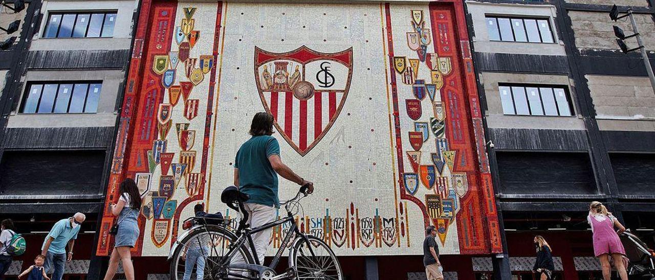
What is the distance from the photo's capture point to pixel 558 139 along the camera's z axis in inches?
641

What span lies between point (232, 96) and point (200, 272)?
11.0m

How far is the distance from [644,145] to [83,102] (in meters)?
20.2

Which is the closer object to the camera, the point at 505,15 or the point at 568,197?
the point at 568,197

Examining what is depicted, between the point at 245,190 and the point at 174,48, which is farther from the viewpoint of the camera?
the point at 174,48

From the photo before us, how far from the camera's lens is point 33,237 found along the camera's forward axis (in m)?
16.8

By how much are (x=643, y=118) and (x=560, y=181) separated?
436 cm

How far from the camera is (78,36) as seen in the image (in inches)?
684

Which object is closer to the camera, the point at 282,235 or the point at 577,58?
the point at 282,235

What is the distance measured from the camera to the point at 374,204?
14.3 meters

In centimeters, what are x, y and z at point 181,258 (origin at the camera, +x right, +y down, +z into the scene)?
(-162, 132, 511)

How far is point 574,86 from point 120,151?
16258 millimetres

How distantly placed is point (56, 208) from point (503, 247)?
14260 mm

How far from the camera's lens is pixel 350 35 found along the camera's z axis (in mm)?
16781

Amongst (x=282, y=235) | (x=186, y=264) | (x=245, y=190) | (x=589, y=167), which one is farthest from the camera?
(x=589, y=167)

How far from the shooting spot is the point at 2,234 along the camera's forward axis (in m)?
10.5

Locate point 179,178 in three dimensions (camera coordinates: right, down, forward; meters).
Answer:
(-4.64, 1.21, 14.36)

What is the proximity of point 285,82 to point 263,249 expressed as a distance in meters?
10.8

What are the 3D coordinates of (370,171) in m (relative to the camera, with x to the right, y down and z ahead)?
(1.39, 1.01, 14.71)

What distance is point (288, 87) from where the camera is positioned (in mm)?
15781

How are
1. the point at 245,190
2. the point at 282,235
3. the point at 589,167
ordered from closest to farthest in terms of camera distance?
the point at 245,190, the point at 282,235, the point at 589,167

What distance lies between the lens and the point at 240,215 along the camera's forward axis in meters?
5.78

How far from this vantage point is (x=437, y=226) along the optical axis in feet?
46.4
